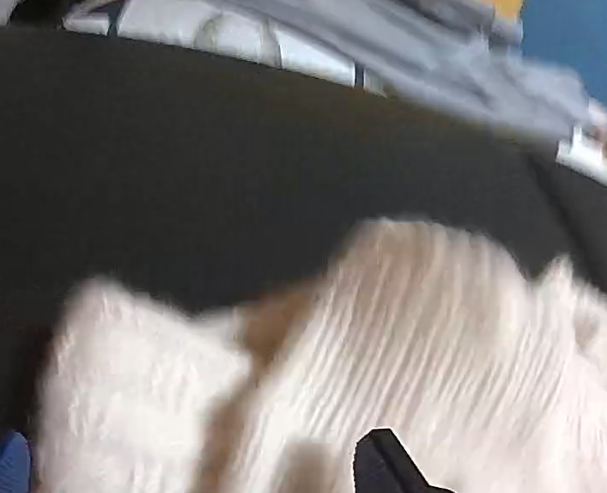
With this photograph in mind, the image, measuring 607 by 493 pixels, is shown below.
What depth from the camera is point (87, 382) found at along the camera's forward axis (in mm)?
125

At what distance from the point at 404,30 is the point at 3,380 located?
74.3 centimetres

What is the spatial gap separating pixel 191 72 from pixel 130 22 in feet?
1.12

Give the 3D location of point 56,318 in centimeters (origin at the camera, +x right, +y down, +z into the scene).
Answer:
(-9.4, 2.7, 18.6)

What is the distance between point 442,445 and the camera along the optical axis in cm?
15.0

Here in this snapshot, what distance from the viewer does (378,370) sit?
153 mm

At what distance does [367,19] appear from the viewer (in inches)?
28.31

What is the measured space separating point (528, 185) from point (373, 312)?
296 millimetres

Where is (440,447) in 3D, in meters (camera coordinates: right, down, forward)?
(0.044, 0.059, 0.150)

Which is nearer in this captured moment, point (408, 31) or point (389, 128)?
point (389, 128)

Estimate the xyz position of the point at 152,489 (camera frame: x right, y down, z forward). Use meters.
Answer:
(-0.035, 0.060, 0.117)

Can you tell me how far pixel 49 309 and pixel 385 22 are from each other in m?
0.69

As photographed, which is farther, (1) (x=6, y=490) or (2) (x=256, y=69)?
(2) (x=256, y=69)

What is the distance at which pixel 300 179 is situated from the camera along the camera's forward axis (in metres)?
0.29

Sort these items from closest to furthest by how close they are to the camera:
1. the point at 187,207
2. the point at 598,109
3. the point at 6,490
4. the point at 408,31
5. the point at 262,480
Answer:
the point at 6,490 < the point at 262,480 < the point at 187,207 < the point at 408,31 < the point at 598,109

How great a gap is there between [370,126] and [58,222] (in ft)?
0.74

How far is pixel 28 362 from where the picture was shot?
168 mm

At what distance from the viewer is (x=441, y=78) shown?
2.355 feet

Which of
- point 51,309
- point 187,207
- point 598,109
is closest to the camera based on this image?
point 51,309

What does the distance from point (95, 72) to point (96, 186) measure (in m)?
0.12

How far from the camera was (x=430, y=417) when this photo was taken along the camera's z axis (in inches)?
5.96

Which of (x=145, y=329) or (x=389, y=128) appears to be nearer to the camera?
(x=145, y=329)

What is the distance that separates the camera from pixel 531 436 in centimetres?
16.3
